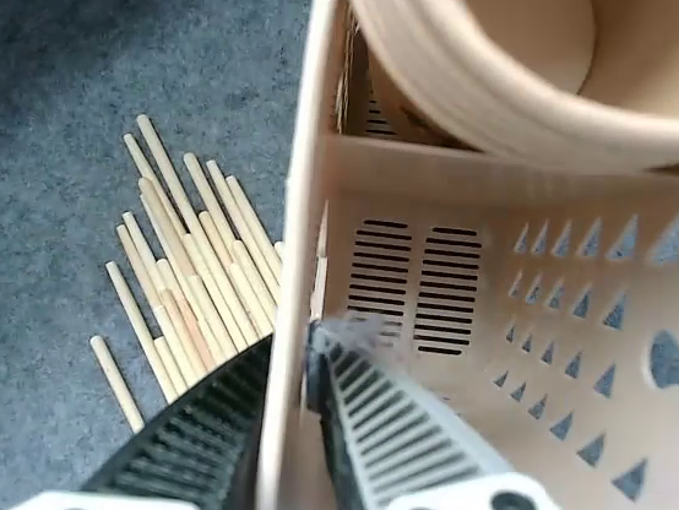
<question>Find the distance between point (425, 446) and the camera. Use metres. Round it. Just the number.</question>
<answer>0.09</answer>
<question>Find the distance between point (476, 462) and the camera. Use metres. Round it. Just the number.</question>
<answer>0.09</answer>
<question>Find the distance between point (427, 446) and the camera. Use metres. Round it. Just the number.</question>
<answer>0.09</answer>
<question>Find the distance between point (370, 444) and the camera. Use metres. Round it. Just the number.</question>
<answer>0.09</answer>
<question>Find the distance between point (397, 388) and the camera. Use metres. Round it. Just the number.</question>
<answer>0.11</answer>
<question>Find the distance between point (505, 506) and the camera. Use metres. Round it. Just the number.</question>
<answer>0.08</answer>
